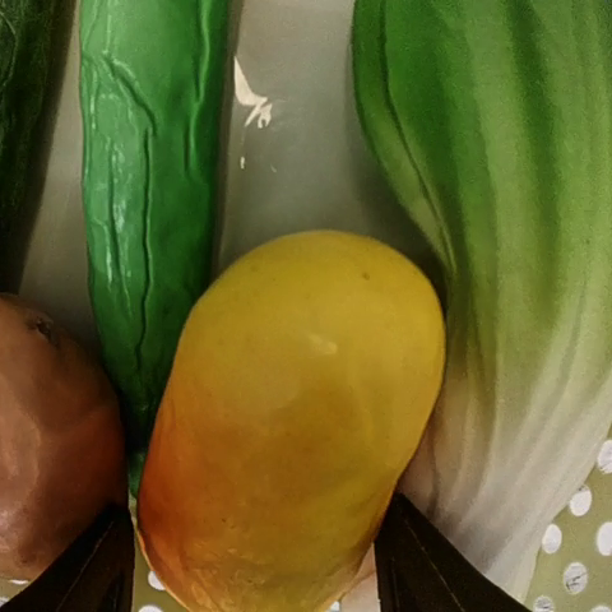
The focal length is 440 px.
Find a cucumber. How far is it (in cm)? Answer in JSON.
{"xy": [153, 54], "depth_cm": 7.2}
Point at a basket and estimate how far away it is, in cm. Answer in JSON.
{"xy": [301, 171], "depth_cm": 9.9}
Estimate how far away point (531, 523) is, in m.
0.072
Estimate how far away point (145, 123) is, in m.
0.077
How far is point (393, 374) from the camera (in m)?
0.064
